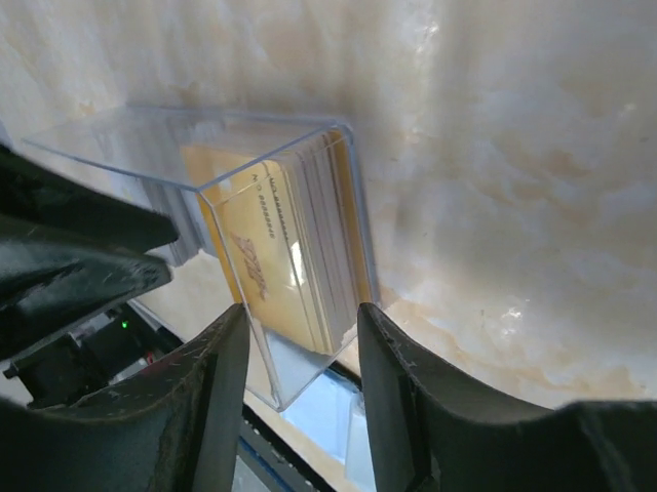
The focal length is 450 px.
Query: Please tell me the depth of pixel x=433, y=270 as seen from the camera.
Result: 16.5 cm.
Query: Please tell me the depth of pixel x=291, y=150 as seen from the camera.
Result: 14.9 cm.
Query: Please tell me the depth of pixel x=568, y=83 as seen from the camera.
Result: 10.5 cm.
